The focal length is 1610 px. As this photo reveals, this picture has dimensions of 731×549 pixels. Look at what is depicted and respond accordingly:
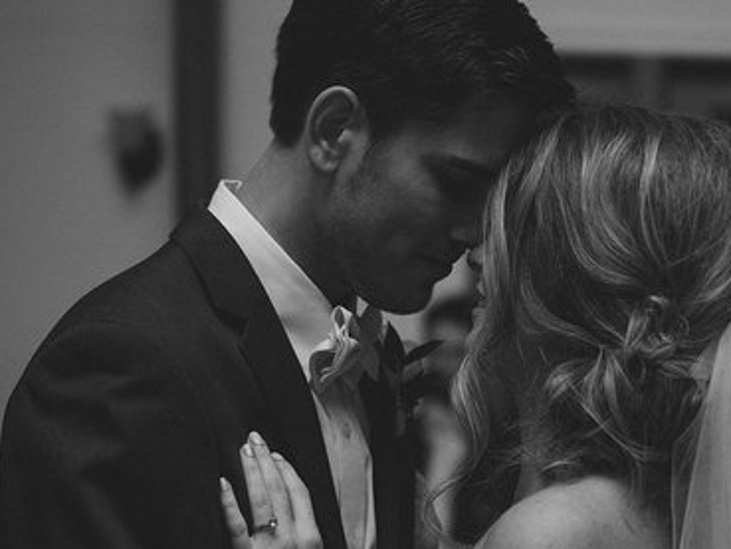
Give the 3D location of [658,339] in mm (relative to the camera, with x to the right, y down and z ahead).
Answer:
(301, 67, 1639)

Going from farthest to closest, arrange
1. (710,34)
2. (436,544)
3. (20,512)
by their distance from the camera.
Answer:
1. (710,34)
2. (436,544)
3. (20,512)

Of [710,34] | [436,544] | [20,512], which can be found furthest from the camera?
[710,34]

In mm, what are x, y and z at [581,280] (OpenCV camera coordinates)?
(221, 6, 1642)

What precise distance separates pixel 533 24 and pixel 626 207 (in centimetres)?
29

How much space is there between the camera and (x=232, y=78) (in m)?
5.28

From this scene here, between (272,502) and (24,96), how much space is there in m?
4.06

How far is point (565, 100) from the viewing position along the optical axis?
183 cm

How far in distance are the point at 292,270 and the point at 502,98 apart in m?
0.31

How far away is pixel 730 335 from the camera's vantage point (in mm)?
1646

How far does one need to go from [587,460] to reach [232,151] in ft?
12.3

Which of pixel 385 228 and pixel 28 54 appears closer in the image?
pixel 385 228

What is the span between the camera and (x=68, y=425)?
152cm

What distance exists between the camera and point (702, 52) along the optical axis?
193 inches

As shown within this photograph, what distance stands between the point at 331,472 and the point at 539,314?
306 mm

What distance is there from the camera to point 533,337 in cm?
169

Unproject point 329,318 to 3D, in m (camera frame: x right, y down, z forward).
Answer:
(-0.04, 0.05, 1.85)

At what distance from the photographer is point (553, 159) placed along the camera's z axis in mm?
1685

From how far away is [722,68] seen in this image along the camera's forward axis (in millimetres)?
4963

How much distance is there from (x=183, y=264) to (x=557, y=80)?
47 cm

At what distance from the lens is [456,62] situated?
1745 millimetres

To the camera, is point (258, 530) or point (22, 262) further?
point (22, 262)
